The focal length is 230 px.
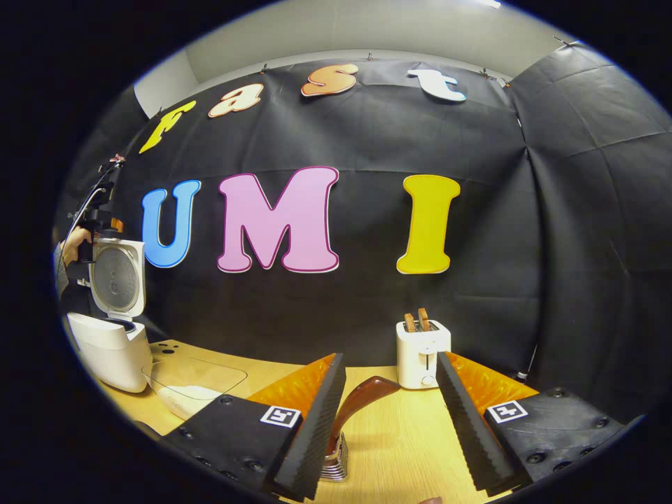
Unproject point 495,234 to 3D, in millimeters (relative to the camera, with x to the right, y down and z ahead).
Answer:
(424, -59, 488)

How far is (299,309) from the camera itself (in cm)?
60.1

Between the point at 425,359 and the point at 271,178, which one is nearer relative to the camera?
the point at 425,359

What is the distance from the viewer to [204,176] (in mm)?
603

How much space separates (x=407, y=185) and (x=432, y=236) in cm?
16.1

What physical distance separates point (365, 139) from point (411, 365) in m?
0.664

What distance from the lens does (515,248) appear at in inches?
18.38

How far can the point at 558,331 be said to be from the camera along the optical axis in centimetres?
32.7

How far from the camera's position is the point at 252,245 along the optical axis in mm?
585

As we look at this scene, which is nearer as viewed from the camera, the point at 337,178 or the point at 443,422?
the point at 443,422

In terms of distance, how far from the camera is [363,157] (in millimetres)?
557

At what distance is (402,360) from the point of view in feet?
1.381

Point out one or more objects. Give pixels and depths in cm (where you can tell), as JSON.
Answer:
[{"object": "white rice cooker", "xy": [115, 346]}, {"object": "white toaster", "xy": [423, 353], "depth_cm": 39.3}, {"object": "brown wooden spoon", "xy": [360, 398], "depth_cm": 16.8}, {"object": "wooden table", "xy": [401, 434]}, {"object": "metal chopstick holder", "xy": [333, 463]}]

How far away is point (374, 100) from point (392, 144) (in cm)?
22.7

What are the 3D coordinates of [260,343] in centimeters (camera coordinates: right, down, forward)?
(-25.3, 31.9, 63.3)

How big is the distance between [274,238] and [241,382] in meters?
0.460

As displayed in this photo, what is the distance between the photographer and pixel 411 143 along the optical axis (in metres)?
0.537

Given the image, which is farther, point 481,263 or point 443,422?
point 481,263
